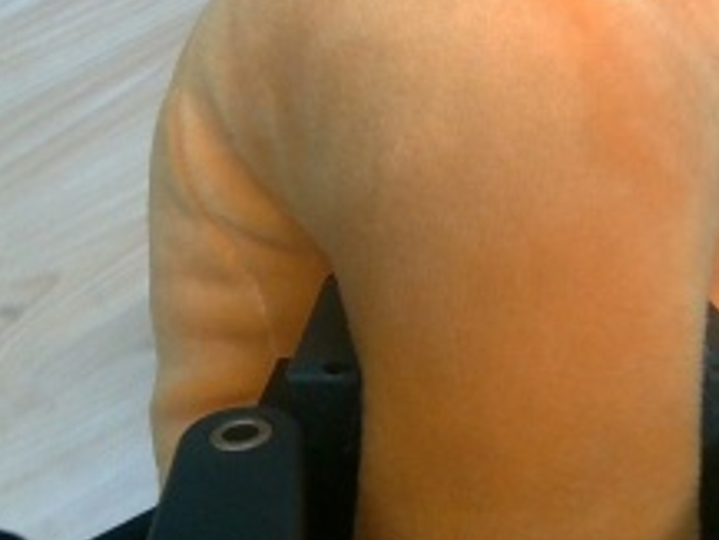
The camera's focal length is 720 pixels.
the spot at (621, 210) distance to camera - 7.3 cm.
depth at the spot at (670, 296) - 7.3 cm.
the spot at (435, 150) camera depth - 7.6 cm.
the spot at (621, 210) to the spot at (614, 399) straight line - 2.0 cm.
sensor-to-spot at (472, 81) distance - 7.5 cm.
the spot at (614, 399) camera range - 7.1 cm.
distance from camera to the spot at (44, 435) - 27.2 cm.
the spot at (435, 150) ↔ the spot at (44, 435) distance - 24.2 cm.
